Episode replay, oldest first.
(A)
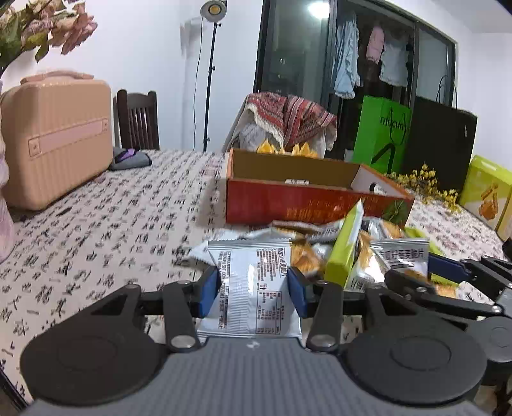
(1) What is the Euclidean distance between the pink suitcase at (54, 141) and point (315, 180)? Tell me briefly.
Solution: That's roughly 58.2 centimeters.
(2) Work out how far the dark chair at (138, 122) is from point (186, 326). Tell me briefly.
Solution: My estimate is 114.2 centimeters.
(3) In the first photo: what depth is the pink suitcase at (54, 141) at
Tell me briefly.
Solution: 31.1 centimeters from the camera.
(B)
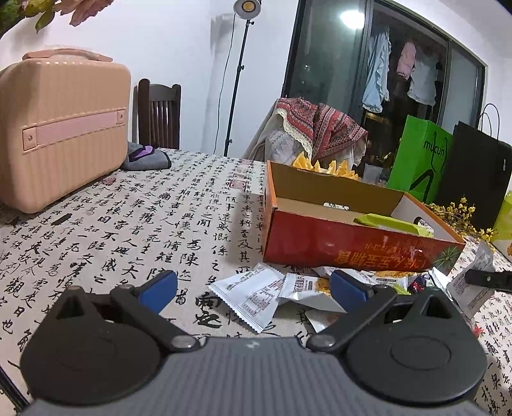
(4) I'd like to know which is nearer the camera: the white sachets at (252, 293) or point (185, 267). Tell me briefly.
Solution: The nearer one is the white sachets at (252, 293).
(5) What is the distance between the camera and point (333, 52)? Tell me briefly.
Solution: The camera is 169.8 centimeters from point (333, 52).
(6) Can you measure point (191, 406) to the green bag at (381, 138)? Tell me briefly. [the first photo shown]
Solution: The distance is about 80.2 centimeters.
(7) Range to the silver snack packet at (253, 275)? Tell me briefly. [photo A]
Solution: Maybe 15.2 centimeters.
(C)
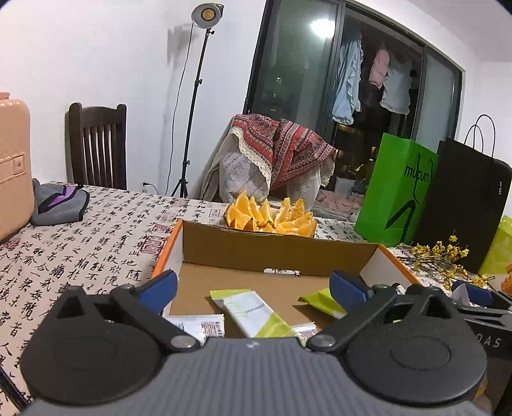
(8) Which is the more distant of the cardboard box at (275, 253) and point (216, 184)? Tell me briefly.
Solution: It would be point (216, 184).
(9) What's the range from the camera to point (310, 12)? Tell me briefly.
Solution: That's 149.8 centimeters.
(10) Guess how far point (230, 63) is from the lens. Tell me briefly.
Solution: Estimated at 152.8 centimeters.
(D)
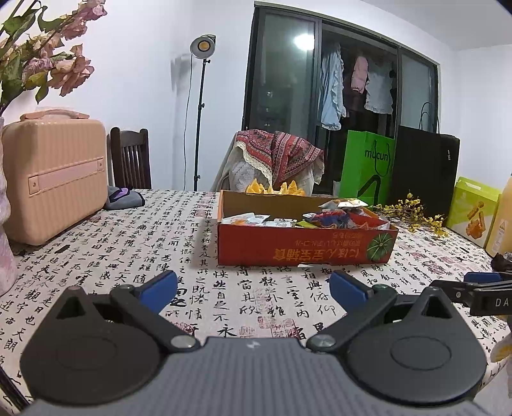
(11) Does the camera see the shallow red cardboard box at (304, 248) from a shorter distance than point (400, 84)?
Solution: Yes.
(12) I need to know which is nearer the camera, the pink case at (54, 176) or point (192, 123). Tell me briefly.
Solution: The pink case at (54, 176), I think.
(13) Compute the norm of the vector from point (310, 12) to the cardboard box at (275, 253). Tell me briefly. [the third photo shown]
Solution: I get 218.3 centimeters.
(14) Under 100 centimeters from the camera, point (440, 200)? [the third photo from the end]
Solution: Yes.
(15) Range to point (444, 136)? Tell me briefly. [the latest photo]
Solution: Around 61.3 centimeters.
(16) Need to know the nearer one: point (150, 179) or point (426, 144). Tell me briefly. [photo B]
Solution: Point (150, 179) is closer to the camera.
